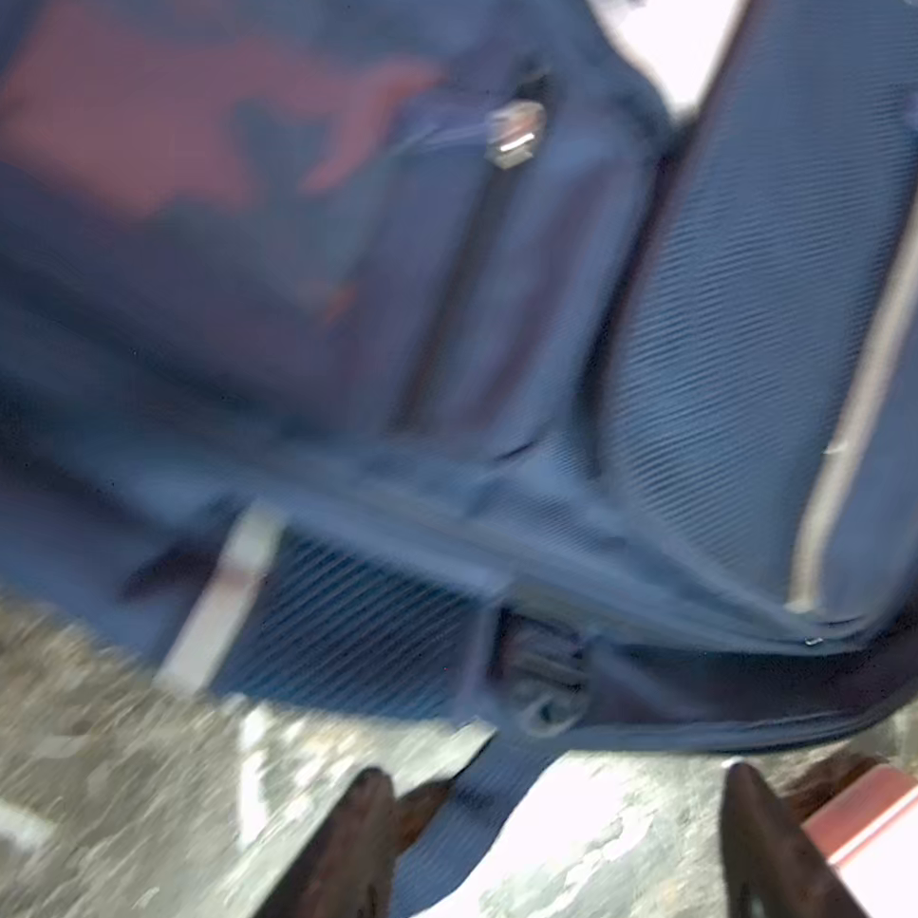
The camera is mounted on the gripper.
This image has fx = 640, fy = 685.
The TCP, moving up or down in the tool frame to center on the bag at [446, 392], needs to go 20 mm up.
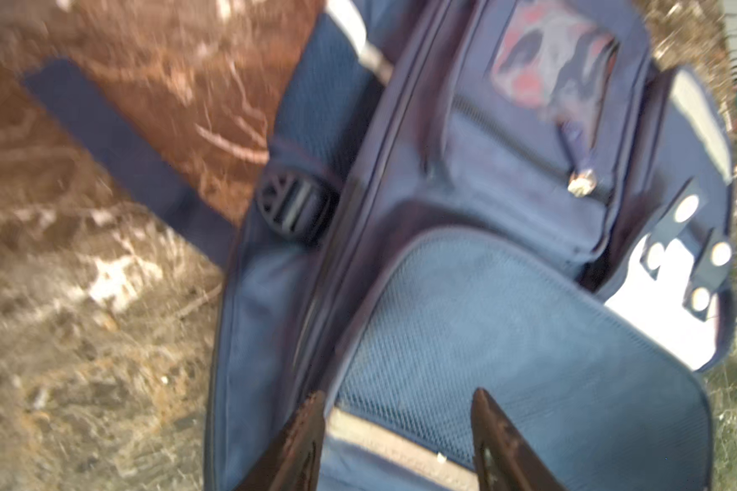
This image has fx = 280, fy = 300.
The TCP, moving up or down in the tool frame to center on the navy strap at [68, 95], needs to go 87 mm up.
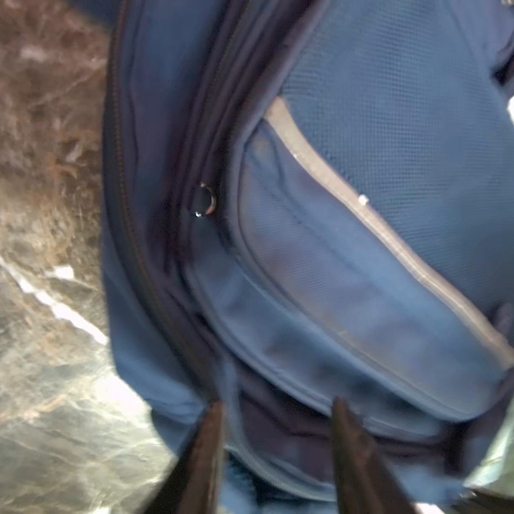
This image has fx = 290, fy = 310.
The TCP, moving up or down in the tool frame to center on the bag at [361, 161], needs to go 63 mm up.
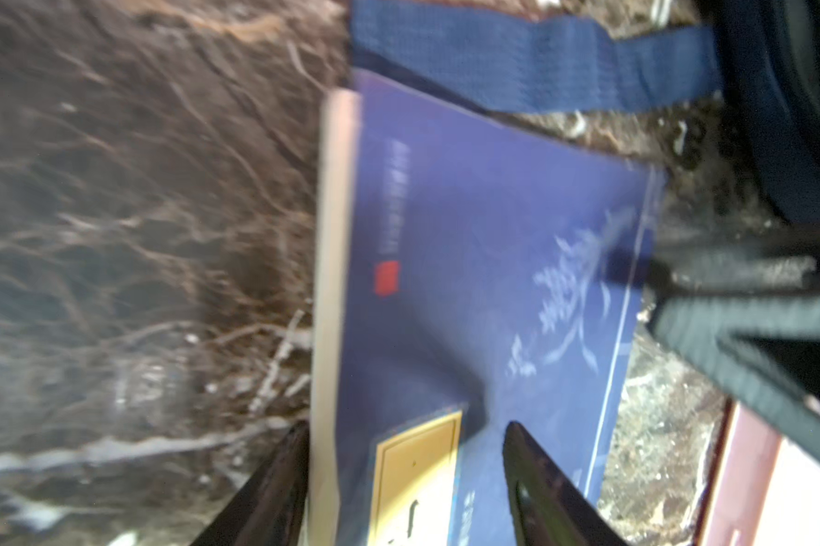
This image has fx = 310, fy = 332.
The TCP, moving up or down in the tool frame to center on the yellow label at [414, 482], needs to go 20 mm down.
